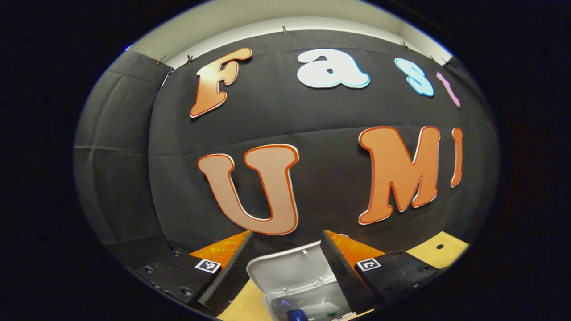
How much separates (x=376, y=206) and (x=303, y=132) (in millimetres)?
349

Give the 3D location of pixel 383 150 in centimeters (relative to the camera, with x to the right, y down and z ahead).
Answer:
(28.7, -4.3, 34.5)

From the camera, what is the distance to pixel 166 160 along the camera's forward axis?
44.5 cm

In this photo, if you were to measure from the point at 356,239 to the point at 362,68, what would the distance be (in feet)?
2.320

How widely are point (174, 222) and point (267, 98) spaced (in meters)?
0.675

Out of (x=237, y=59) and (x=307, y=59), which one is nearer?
(x=307, y=59)

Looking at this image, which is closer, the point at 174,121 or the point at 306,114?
the point at 306,114

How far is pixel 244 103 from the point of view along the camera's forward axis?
0.426 m

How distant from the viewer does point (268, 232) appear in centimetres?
43.4

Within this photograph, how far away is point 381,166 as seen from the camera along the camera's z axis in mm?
349

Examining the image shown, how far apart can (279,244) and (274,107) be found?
1.777 feet

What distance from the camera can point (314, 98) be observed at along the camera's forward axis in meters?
0.390

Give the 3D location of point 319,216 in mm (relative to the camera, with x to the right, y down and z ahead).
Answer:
(104, 185, 401)

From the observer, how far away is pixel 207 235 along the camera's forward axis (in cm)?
46.4

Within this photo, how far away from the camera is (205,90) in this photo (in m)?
0.456

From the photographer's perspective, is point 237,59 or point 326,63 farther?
point 237,59

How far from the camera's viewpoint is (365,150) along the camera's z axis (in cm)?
36.1
